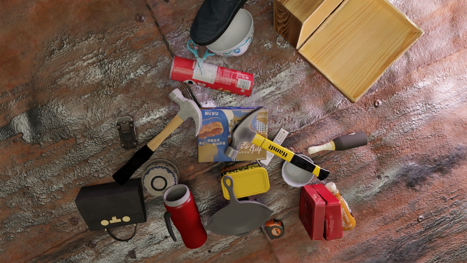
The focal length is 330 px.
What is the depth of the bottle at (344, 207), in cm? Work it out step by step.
Opposite edges: (331, 181), (350, 229)
Actual size across the view: about 16.7 cm
Apparent size = sqrt((350 - 331)^2 + (229 - 181)^2) = 52 px
Distance from the camera = focal length * actual size / apparent size = 330 * 16.7 / 52 = 106.0 cm
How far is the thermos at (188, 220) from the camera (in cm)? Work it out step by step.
Opposite edges: (171, 186), (193, 249)
Actual size across the view: about 19.5 cm
Apparent size = sqrt((193 - 171)^2 + (249 - 186)^2) = 67 px
Distance from the camera = focal length * actual size / apparent size = 330 * 19.5 / 67 = 96.0 cm
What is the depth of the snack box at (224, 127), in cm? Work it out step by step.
Opposite edges: (197, 135), (267, 135)
Actual size across the view: about 20.7 cm
Apparent size = 267 - 197 = 70 px
Distance from the camera = focal length * actual size / apparent size = 330 * 20.7 / 70 = 97.6 cm
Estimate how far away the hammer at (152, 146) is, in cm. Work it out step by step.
Opposite edges: (181, 92), (118, 183)
Actual size across the view: about 31.3 cm
Apparent size = sqrt((181 - 118)^2 + (183 - 92)^2) = 111 px
Distance from the camera = focal length * actual size / apparent size = 330 * 31.3 / 111 = 93.1 cm
